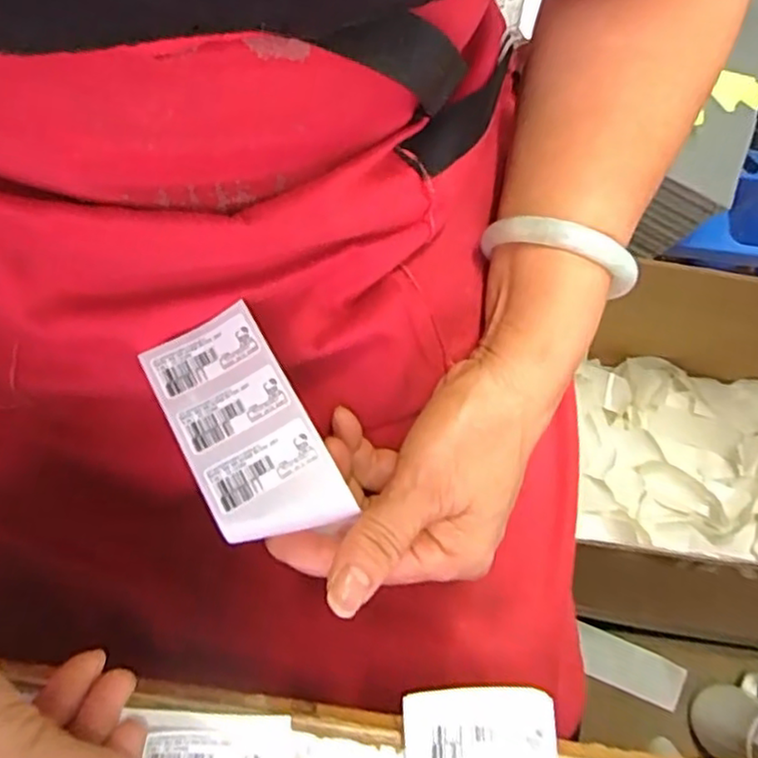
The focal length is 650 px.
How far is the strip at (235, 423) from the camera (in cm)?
26.8
